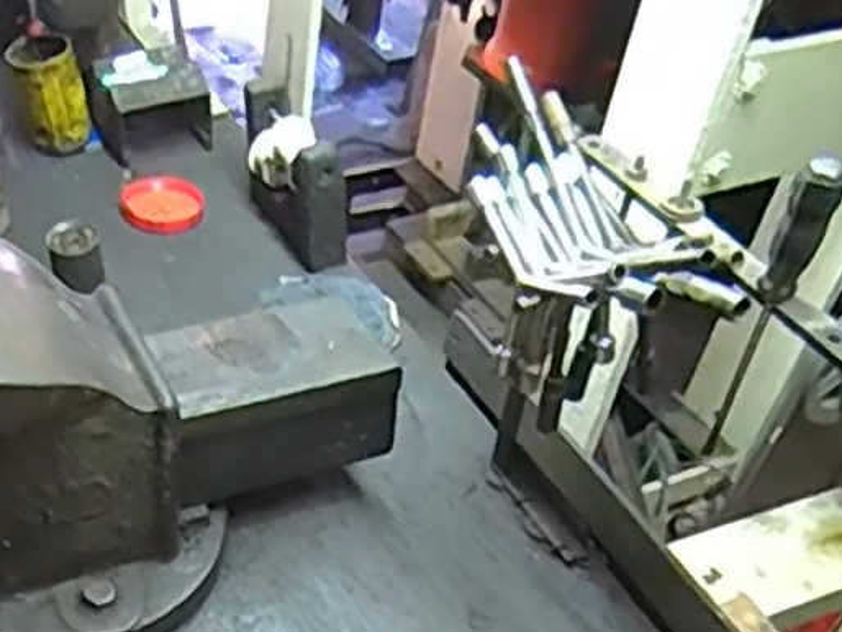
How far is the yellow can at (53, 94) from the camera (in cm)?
127.3
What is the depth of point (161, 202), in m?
1.215
